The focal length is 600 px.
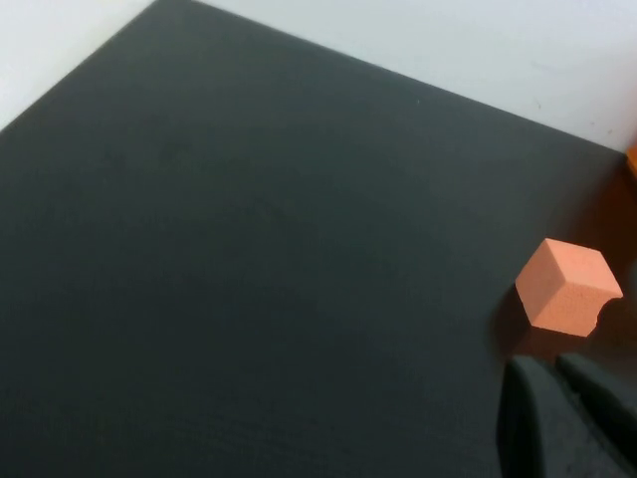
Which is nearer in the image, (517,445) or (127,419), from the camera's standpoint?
(517,445)

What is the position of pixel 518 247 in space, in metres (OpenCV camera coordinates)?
(0.135, 0.000, 0.401)

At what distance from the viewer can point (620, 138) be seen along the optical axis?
1.924ft

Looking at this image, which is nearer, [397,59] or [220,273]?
[220,273]

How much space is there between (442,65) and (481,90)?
4.5 cm

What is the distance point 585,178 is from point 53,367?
45.0cm

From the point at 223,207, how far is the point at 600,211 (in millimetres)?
311

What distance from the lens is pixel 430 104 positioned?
53.9 centimetres

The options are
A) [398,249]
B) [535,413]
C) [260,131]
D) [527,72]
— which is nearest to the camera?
[535,413]

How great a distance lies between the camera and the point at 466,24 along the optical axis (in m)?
0.54

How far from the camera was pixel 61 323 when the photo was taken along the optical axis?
24.8cm

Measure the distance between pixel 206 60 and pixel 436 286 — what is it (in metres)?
0.26

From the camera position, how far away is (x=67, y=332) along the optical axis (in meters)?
0.24

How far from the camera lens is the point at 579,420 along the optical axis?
0.09 meters

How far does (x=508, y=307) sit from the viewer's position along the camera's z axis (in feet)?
1.14

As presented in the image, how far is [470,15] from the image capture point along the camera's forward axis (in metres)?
0.53

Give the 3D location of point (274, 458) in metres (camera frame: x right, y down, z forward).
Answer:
(-0.016, 0.081, 0.231)

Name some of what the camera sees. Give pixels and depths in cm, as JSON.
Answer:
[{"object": "orange block", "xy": [566, 287], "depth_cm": 32.3}]
